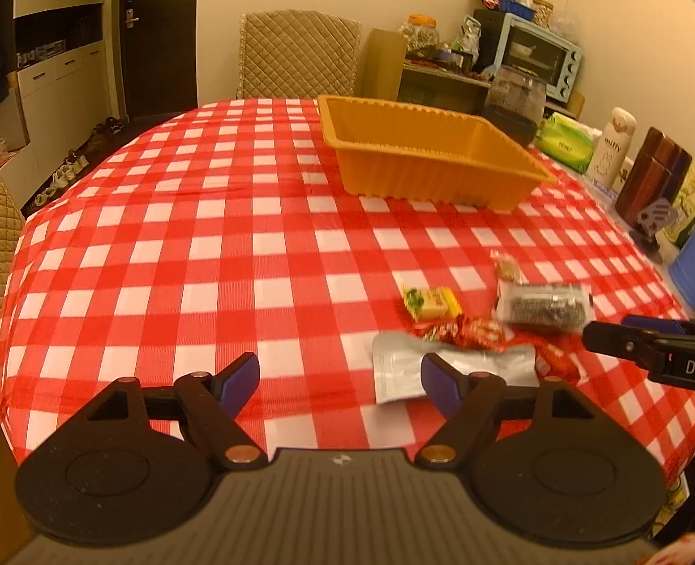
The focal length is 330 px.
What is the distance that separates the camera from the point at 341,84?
1.065 metres

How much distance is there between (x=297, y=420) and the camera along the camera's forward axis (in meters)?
0.174

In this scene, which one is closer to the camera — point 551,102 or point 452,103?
point 551,102

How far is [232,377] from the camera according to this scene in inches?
4.29

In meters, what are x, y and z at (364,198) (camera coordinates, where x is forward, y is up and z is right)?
(0.341, 0.087, 0.018)

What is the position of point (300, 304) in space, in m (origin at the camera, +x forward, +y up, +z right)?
(0.235, -0.015, -0.033)

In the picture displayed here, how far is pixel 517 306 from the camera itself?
0.236 meters

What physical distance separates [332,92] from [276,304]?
43.40 inches

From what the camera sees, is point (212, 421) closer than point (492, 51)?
Yes

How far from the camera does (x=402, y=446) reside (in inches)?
6.72

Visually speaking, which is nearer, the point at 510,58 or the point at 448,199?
the point at 448,199

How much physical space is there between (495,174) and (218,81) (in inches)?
51.29

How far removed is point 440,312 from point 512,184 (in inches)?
7.85

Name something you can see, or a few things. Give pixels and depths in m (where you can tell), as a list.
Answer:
- silver pouch (400, 368): 0.195 m
- brown wooden box (652, 177)
- toaster oven (540, 56): 0.984 m
- empty orange tray (435, 173): 0.316 m
- small brown packet (507, 268): 0.280 m
- yellow packet (433, 303): 0.236 m

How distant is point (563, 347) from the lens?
0.234 m

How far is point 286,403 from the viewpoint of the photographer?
0.593 ft

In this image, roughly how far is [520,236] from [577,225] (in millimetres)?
141

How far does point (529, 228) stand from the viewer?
356mm
